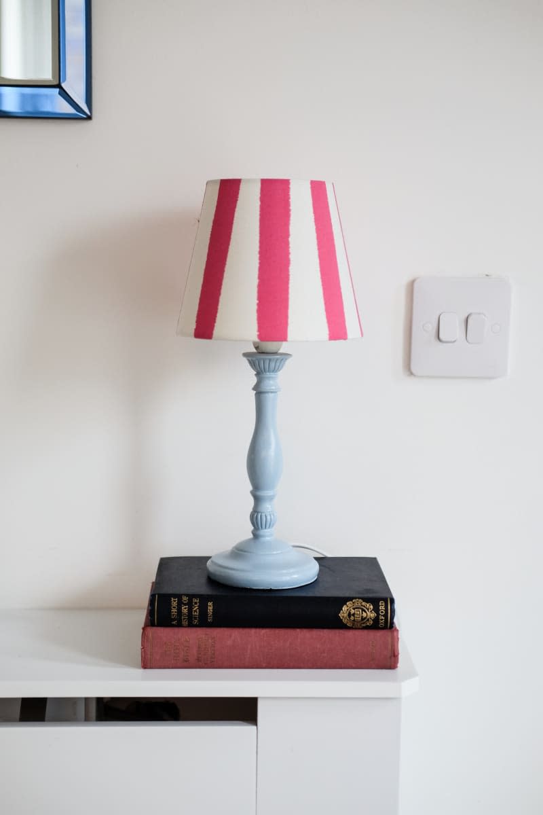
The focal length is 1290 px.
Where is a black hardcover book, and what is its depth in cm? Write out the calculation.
Pixel: (273, 608)
Edges: (151, 598), (393, 598)
Apparent size = 393 - 151 = 242 px
Real size ≈ 19.2 cm
Depth = focal length · real size / apparent size = 1290 · 19.2 / 242 = 102.3 cm
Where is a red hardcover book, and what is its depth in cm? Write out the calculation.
Pixel: (269, 646)
Edges: (142, 646), (398, 648)
Apparent size = √((398 - 142)² + (648 - 646)²) = 256 px
Real size ≈ 20.3 cm
Depth = focal length · real size / apparent size = 1290 · 20.3 / 256 = 102.3 cm
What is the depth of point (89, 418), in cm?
116.8
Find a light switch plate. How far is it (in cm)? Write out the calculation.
Pixel: (462, 306)
Edges: (438, 375), (484, 276)
Apparent size = √((484 - 438)² + (375 - 276)²) = 109 px
Real size ≈ 9.9 cm
Depth = focal length · real size / apparent size = 1290 · 9.9 / 109 = 117.2 cm
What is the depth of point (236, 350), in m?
1.165
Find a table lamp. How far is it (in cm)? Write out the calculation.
Pixel: (269, 305)
Edges: (262, 586), (272, 178)
Apparent size = √((272 - 262)² + (586 - 178)²) = 408 px
Real size ≈ 31.6 cm
Depth = focal length · real size / apparent size = 1290 · 31.6 / 408 = 99.9 cm
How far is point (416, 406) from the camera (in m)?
1.176
